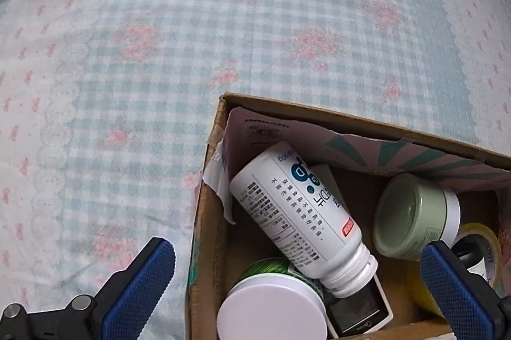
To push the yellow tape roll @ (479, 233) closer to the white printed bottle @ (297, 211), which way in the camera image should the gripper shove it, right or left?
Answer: left
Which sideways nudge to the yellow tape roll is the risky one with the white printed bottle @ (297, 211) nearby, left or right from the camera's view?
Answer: left
